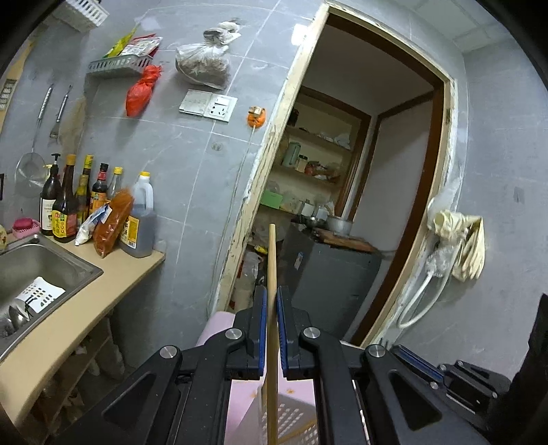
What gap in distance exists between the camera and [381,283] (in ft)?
3.62

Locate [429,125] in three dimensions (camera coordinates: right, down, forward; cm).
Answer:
(98.8, -70.4, 88.4)

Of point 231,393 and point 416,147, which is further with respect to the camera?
point 416,147

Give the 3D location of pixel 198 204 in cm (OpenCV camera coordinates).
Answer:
(-22.3, -10.5, 61.6)

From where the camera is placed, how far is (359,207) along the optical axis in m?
1.70

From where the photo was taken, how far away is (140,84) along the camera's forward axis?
43.3cm

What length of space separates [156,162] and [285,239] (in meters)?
1.10

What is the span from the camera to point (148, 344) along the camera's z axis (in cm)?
73.8

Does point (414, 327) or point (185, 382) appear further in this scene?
point (414, 327)

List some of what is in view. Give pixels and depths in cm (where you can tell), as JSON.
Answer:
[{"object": "beige tabletop", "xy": [103, 291], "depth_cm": 35.2}, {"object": "white perforated plastic basket", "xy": [291, 418], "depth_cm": 15.2}, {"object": "pink cloth", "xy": [216, 325], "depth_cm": 42.3}, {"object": "steel sink", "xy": [51, 264]}, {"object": "long pale wooden chopstick", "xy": [272, 260]}]

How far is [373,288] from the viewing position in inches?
45.52

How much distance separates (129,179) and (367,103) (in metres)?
2.08

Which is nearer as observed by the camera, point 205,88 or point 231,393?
point 231,393

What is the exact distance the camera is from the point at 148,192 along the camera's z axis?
1.726ft

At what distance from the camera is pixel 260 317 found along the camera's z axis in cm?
8.7

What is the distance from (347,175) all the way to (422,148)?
902mm

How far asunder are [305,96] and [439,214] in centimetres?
163.4

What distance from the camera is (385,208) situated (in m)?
1.29
